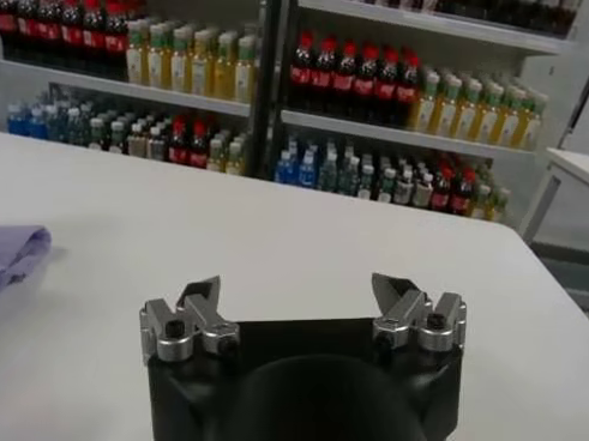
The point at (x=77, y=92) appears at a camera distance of 160.7 centimeters.
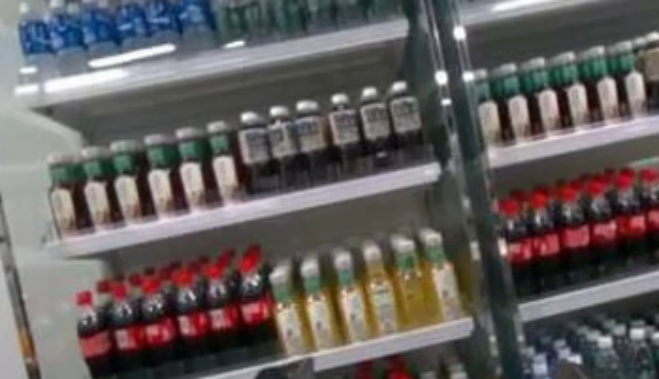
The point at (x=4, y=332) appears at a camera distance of 203.5 centimeters.
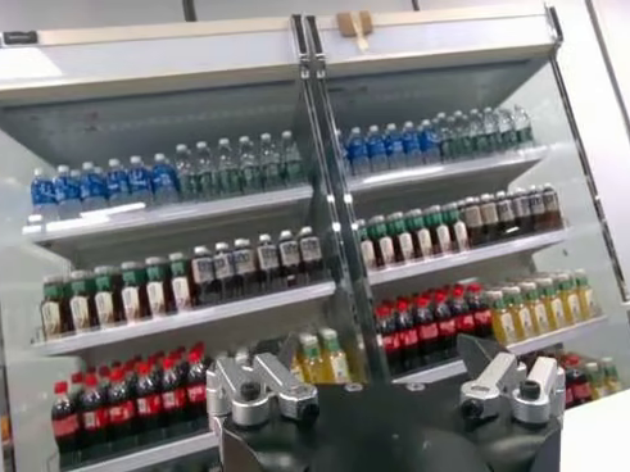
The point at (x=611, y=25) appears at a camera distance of 247.9 centimeters.
